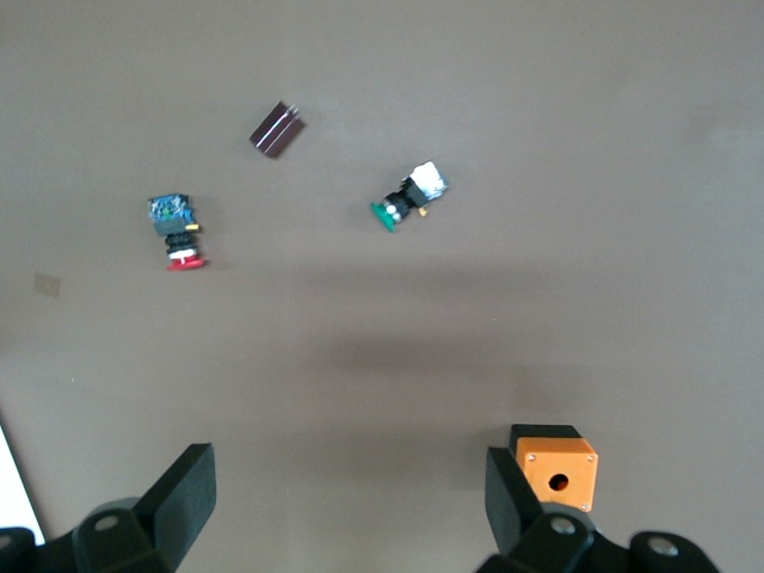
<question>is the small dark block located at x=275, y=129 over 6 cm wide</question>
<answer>nope</answer>
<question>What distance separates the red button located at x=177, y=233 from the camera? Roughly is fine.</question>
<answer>Roughly 49 cm.</answer>
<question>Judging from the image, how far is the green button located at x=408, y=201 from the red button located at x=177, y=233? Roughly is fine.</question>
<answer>Somewhere around 25 cm.</answer>
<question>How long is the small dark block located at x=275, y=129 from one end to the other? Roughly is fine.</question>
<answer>About 6 cm, I think.</answer>
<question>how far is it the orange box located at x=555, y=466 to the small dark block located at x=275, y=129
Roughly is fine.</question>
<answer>I'd say 46 cm.</answer>
